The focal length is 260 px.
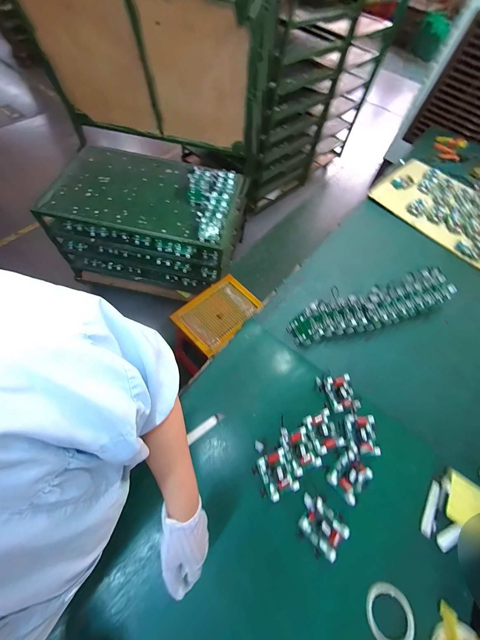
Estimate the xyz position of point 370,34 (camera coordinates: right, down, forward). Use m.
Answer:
(0.814, -1.782, 1.609)

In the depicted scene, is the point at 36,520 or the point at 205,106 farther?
the point at 205,106

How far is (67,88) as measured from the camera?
1113 mm

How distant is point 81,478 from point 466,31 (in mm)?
2378

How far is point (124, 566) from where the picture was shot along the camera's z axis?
1.725 ft

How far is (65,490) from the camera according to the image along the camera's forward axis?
0.617ft

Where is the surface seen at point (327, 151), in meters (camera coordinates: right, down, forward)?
(0.768, -1.472, 2.259)

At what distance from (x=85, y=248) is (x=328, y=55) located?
5.588 feet

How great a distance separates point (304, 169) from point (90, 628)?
97.98 inches

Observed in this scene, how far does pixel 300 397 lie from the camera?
2.372 feet

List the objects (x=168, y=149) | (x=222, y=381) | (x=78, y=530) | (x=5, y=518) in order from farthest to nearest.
(x=168, y=149) → (x=222, y=381) → (x=78, y=530) → (x=5, y=518)

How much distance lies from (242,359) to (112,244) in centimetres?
96.7

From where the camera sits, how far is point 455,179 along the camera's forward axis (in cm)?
131.6

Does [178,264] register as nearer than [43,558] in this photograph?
No

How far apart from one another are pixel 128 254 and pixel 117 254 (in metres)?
0.056

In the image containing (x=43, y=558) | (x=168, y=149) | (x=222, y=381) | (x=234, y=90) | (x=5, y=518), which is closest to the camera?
(x=5, y=518)

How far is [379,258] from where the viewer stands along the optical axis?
1.023 m

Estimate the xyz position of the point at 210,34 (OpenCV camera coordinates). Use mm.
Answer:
(-101, -964, 870)

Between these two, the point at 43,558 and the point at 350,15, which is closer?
the point at 43,558

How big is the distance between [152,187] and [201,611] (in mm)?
1600

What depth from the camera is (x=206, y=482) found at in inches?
24.23

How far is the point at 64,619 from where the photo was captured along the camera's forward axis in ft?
1.553

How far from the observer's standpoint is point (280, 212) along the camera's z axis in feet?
7.045
